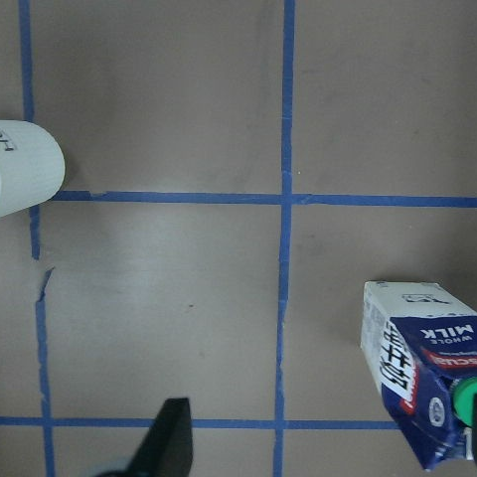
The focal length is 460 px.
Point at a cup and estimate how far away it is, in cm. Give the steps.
Pixel: (19, 163)
Opposite edges: (19, 121), (19, 210)
Size in the image = 210 - 121 = 89 px
Actual size: about 7.6 cm
Depth = focal length * actual size / size in the image = 460 * 7.6 / 89 = 39.3 cm
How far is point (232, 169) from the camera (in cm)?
44.5
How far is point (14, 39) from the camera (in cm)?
42.2
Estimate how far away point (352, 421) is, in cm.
49.1
